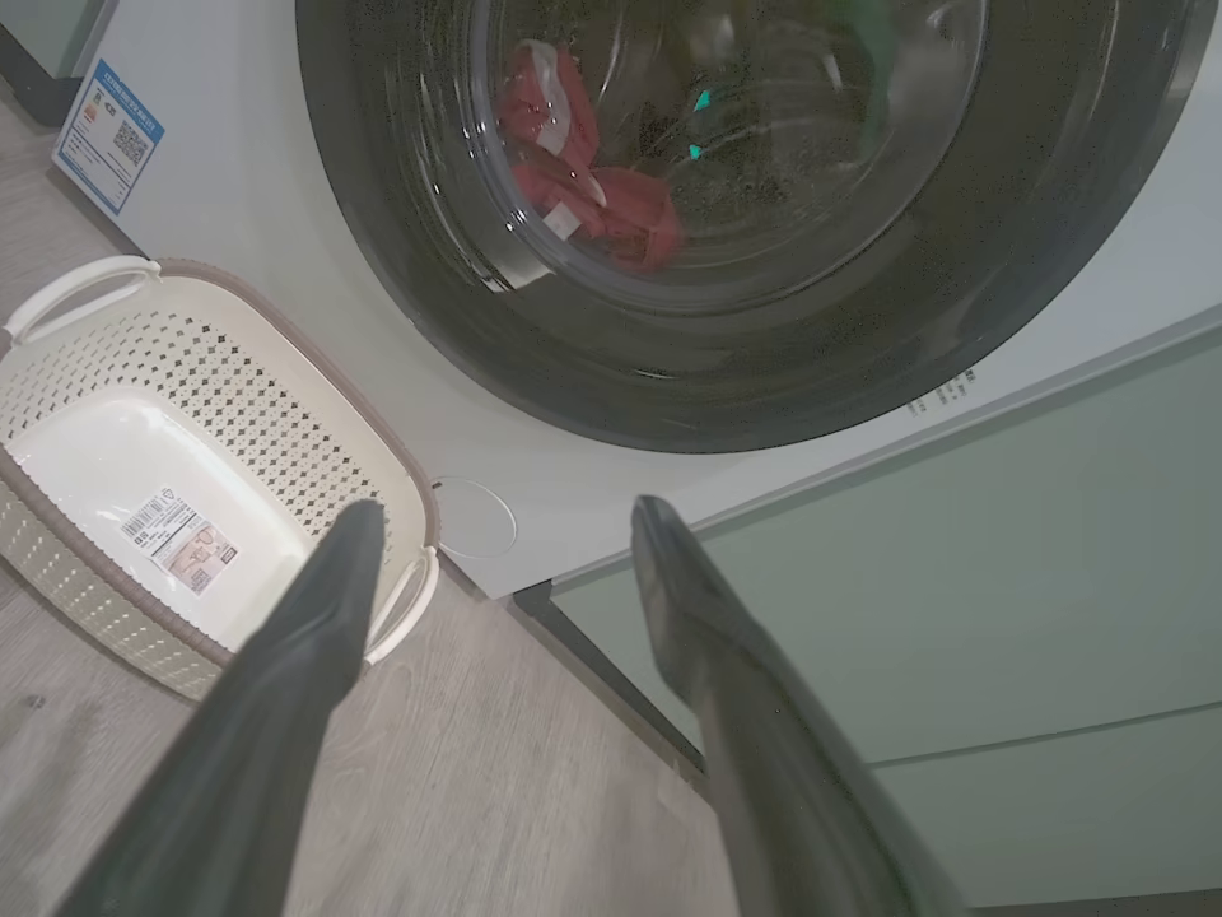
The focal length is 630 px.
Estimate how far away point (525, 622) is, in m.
0.841
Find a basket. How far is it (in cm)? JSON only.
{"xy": [178, 443], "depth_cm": 56.8}
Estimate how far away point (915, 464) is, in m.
0.520
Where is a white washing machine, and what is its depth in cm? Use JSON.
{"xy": [942, 199], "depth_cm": 37.5}
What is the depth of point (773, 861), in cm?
5.7
